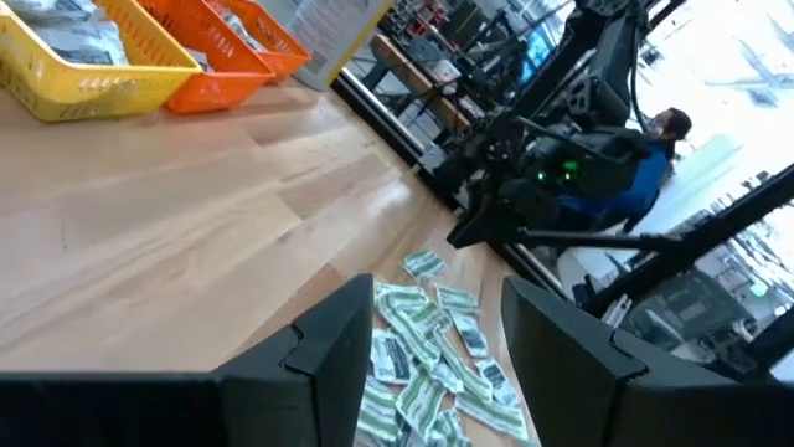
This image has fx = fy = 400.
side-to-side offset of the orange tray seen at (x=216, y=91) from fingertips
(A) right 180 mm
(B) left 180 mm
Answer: B
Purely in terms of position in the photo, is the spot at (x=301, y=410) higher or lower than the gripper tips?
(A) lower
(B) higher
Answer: A
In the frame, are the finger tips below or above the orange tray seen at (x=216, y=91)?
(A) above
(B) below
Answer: B
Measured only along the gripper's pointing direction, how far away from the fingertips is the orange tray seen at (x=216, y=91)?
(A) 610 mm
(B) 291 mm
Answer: B
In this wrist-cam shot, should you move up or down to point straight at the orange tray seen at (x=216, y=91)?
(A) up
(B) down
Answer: A
